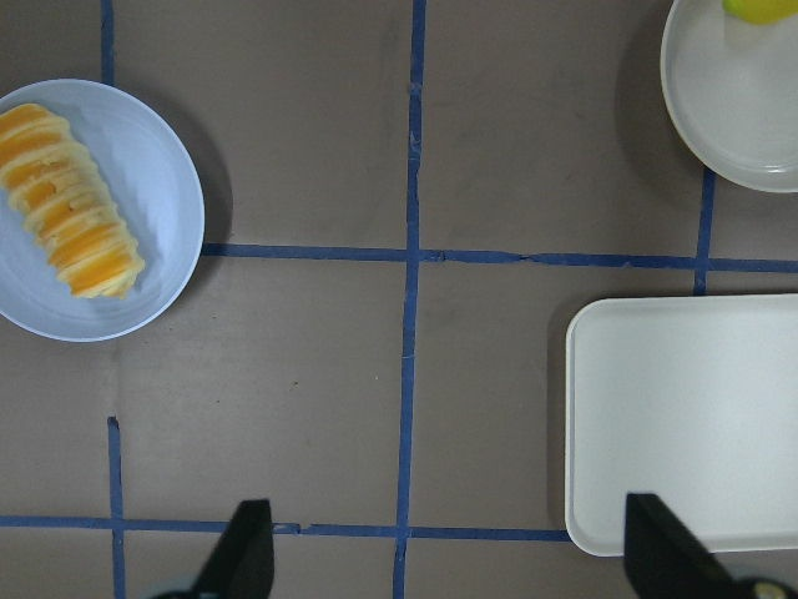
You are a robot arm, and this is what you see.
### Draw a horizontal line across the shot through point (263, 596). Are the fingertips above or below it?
Above

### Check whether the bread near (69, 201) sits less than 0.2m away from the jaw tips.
No

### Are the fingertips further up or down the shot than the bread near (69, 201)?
Down

